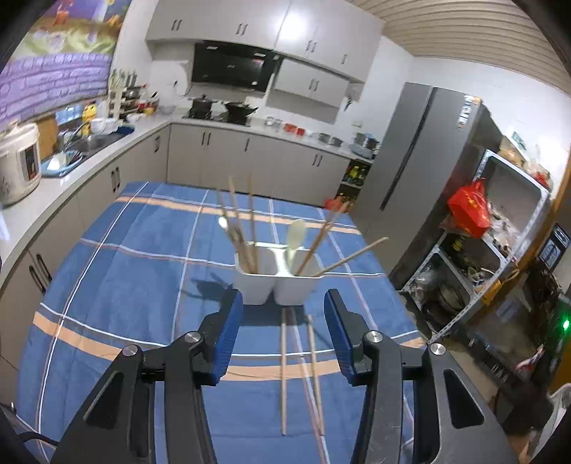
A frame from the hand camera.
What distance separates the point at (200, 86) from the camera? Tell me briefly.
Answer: Looks like 1.95 meters.
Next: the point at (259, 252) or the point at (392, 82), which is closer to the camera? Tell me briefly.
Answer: The point at (259, 252) is nearer.
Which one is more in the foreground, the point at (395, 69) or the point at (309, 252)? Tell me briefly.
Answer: Looks like the point at (309, 252).
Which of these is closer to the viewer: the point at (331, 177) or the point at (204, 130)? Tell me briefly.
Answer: It looks like the point at (204, 130) is nearer.
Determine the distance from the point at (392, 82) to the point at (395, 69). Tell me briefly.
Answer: ~0.22 meters
